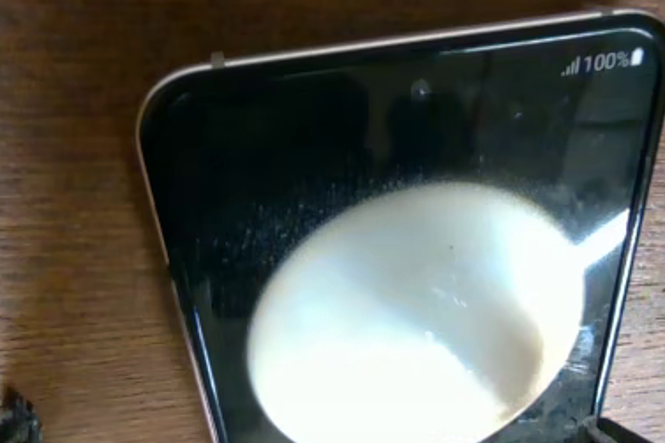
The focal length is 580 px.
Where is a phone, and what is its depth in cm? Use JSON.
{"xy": [401, 177], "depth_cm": 8.2}
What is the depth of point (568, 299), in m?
0.10
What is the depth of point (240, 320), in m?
0.09
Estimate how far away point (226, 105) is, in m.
0.07
